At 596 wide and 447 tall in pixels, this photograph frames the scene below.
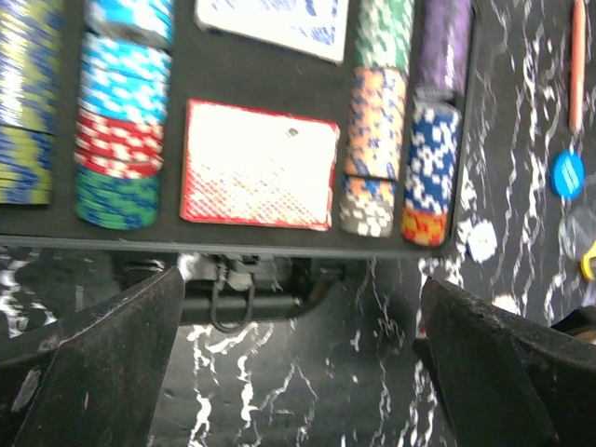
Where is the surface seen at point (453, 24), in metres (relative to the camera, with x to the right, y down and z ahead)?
(0.108, -0.137, 0.275)

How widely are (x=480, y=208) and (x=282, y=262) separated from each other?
0.214 m

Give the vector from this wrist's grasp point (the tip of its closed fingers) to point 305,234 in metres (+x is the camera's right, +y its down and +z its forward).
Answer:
(0.005, -0.012, 0.110)

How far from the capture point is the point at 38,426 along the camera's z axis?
0.229 ft

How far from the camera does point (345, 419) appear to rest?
0.350 meters

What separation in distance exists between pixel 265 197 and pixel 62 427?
173 mm

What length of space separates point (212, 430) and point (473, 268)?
0.279 metres

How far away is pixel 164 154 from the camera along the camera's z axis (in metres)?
0.222

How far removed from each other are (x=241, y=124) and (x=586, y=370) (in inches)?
7.94

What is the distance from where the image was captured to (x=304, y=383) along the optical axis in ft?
1.084

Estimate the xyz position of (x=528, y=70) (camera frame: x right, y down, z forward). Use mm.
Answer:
(234, -156, 402)

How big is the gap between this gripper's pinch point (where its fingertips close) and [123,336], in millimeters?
66

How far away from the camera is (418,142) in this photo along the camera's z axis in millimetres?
285

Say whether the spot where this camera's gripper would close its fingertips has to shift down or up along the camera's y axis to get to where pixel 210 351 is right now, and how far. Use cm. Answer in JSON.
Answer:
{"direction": "down", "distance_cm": 7.5}

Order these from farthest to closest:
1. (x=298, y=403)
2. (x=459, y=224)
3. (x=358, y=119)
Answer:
(x=459, y=224) → (x=298, y=403) → (x=358, y=119)

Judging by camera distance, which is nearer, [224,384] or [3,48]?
[3,48]

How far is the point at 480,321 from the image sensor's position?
0.313ft

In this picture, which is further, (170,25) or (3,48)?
(170,25)

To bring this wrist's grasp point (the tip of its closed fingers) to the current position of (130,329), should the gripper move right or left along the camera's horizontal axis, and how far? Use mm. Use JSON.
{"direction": "left", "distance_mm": 44}

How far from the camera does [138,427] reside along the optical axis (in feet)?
0.362

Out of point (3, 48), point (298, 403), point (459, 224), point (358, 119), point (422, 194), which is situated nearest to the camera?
point (3, 48)

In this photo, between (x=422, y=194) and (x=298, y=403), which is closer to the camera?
(x=422, y=194)

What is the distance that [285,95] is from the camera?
0.246 metres

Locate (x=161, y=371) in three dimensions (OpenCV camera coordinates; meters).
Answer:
(-0.044, 0.047, 0.128)

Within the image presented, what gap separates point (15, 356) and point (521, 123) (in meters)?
0.454

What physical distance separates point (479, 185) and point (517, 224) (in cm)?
7.1

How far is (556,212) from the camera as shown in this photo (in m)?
0.439
